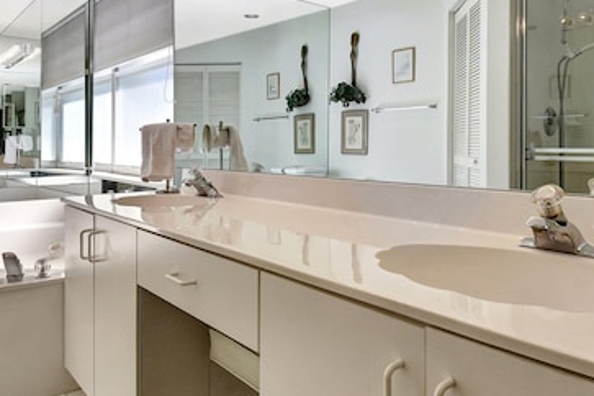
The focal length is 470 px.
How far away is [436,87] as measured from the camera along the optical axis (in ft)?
4.31

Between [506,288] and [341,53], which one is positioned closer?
[506,288]

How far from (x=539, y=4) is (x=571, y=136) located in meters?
0.32

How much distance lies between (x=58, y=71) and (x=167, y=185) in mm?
1288

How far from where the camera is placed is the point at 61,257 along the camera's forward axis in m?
2.68

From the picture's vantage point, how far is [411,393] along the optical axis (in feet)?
2.25

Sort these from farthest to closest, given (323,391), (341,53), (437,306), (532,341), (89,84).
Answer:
(89,84)
(341,53)
(323,391)
(437,306)
(532,341)

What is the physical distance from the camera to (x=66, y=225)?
7.10 feet

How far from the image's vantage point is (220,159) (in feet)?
7.51

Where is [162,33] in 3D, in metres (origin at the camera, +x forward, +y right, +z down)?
(2.50, -0.72, -0.89)

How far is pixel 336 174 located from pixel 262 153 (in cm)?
48

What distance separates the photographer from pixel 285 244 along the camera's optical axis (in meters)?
1.09

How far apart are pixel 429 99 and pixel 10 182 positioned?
2513 millimetres

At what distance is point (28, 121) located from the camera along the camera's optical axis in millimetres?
2864

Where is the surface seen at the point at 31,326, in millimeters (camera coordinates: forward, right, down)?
(2256, -1187, 566)

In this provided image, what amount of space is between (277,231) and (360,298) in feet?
1.80

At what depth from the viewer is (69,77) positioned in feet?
9.73

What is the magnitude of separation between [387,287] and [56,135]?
2.83 metres

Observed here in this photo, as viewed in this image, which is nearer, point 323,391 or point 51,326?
point 323,391

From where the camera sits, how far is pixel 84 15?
2.90 meters

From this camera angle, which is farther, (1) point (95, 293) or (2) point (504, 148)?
(1) point (95, 293)

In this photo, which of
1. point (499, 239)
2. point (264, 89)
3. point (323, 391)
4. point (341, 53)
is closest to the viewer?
point (323, 391)

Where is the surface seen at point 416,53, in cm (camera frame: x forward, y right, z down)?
(136, 36, -44)
